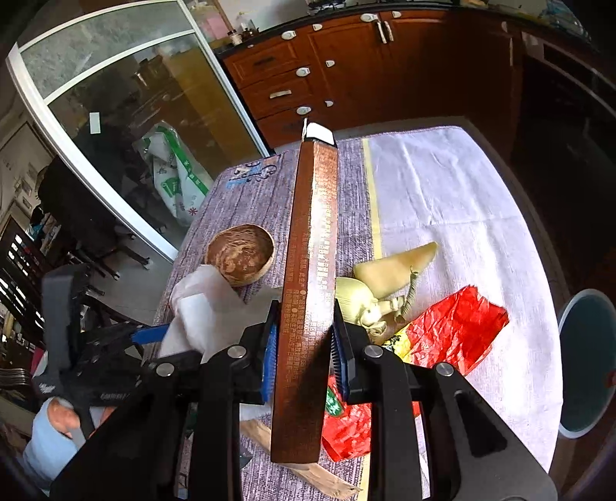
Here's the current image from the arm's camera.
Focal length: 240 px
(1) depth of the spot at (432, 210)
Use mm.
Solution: ~283 millimeters
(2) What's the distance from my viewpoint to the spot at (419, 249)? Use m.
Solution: ~0.239 meters
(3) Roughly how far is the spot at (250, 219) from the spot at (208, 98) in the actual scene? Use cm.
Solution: ~91.0 centimeters
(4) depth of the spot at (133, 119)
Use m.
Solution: ~0.834 meters
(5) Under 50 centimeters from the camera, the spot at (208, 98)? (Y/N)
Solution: N
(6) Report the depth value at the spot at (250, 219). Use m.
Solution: ~0.392 meters
